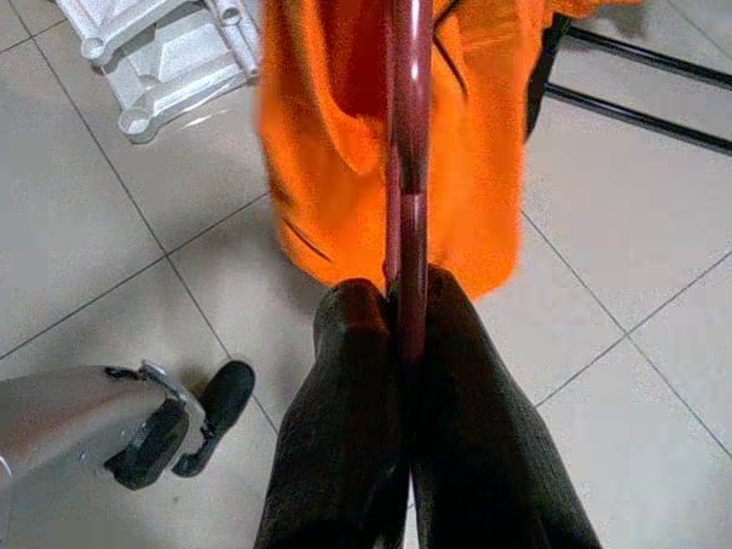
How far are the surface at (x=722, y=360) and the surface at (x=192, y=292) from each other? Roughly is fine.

83 centimetres.

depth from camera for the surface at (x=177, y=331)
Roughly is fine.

79 centimetres.

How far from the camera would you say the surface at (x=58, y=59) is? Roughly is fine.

91 centimetres.

